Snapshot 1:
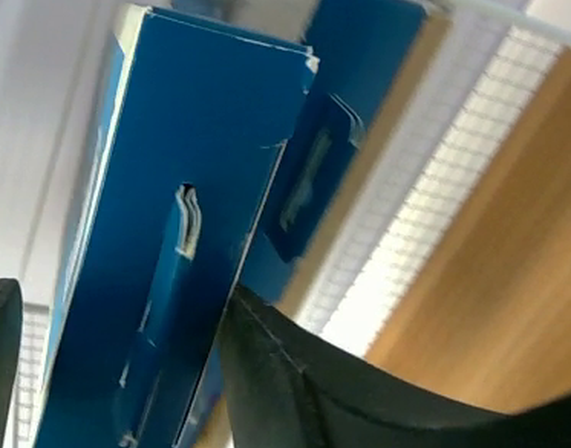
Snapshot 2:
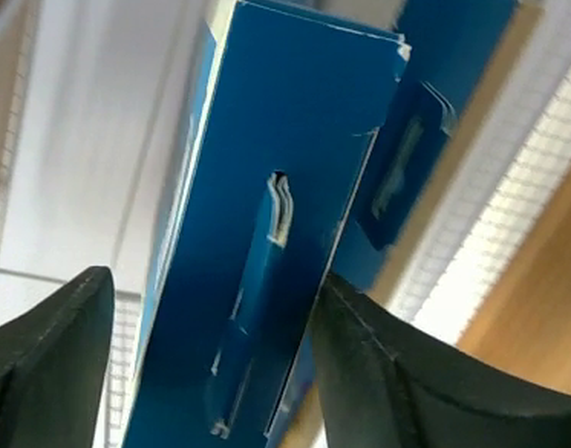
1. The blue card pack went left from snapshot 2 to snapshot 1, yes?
Yes.
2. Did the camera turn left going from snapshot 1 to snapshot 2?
Yes.
